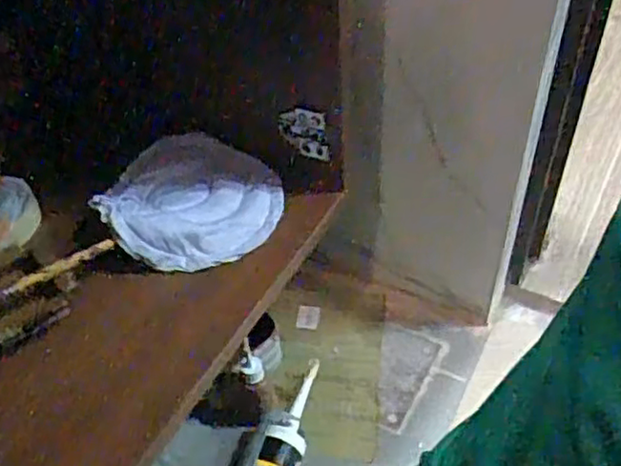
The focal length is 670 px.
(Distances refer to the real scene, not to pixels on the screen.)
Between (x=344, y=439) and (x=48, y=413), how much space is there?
29.8cm

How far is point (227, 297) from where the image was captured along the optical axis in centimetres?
66.1

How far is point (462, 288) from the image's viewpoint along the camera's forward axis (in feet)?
2.707

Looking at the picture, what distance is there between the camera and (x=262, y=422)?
669mm

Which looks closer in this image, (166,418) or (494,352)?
(166,418)

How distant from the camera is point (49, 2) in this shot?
43.1cm

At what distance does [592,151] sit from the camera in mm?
1135

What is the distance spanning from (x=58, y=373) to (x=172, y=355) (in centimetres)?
10.3

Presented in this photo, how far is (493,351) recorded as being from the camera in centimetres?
78.2

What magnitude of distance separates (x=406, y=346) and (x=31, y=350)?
41.6 cm

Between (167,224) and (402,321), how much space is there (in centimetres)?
36.5

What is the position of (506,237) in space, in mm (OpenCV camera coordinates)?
(228, 5, 799)

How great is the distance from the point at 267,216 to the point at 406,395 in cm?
28.4

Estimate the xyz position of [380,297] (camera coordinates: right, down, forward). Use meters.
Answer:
(0.083, 0.078, 0.813)

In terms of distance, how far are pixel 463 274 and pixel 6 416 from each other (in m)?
0.520

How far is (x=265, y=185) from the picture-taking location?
0.618 meters

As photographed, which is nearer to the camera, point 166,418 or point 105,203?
point 105,203

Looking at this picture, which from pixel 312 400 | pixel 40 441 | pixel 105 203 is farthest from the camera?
pixel 312 400

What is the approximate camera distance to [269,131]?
22.95 inches

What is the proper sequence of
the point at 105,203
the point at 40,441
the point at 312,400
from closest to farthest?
the point at 105,203 < the point at 40,441 < the point at 312,400

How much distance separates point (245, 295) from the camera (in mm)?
670

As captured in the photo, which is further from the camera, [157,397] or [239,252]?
[157,397]

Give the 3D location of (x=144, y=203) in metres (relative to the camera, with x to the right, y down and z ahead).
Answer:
(-0.142, -0.025, 0.568)
